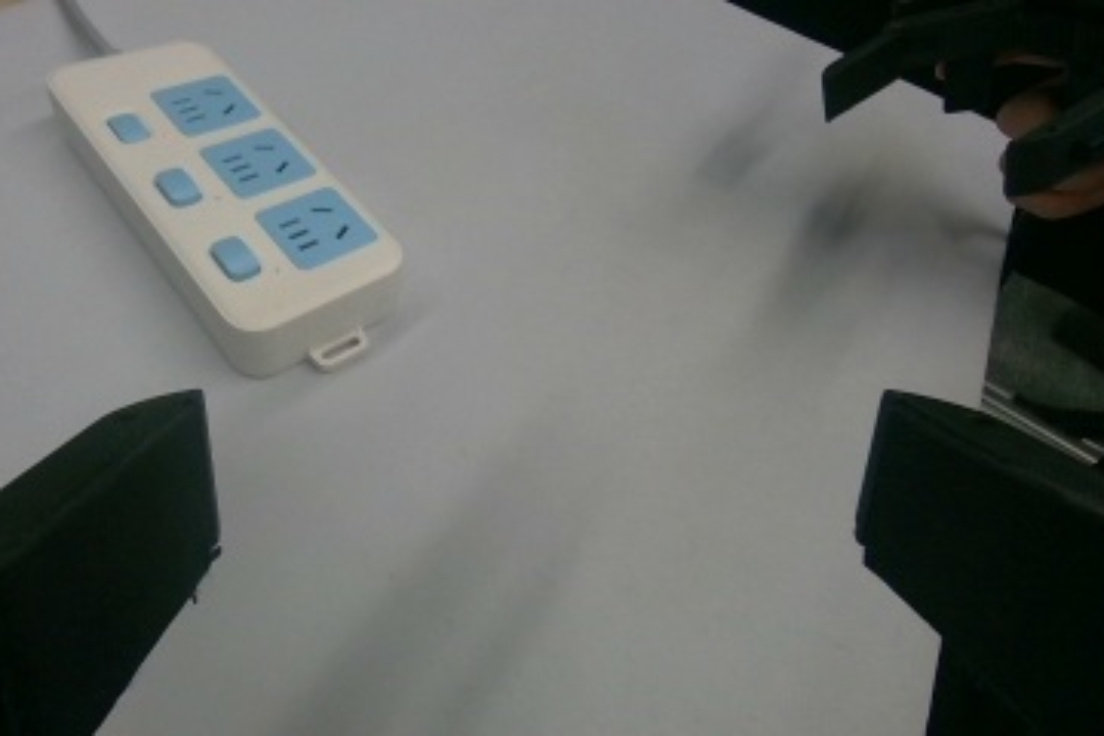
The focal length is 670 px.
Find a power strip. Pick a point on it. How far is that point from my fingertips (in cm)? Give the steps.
Where the fingertips would meet: at (532, 412), depth: about 11.4 cm
Power strip: at (277, 256), depth: about 23.6 cm
Forward = object depth - fingertip depth = 23.6 - 11.4 = 12.2 cm
Right of the fingertips: about -8.0 cm
Down from the fingertips: about -4.7 cm
Straight-line distance = sqrt(forward^2 + right^2 + down^2) = sqrt(12.2^2 + (-8.0)^2 + (-4.7)^2) = 15.3 cm
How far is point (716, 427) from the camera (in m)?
0.265
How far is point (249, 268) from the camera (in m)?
0.228
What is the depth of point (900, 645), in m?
0.225
